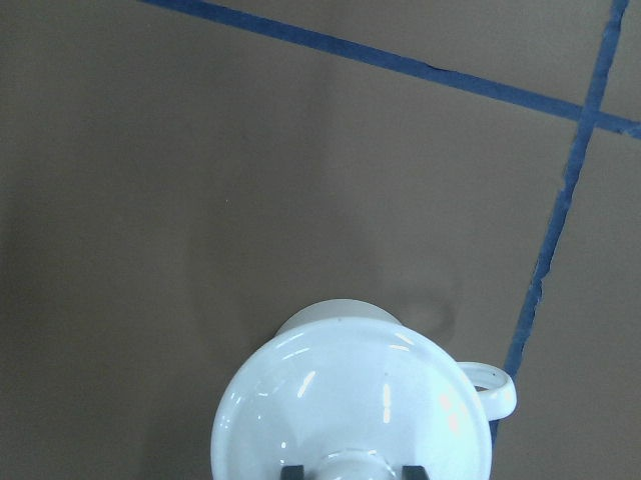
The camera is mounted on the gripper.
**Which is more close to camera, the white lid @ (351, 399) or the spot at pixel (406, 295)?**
the white lid @ (351, 399)

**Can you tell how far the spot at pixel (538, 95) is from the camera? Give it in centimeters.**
27.7 centimetres

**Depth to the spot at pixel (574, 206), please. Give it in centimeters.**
28.0 centimetres

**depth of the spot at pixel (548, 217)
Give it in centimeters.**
28.1 centimetres

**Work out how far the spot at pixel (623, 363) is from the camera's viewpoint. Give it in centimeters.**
28.6 centimetres

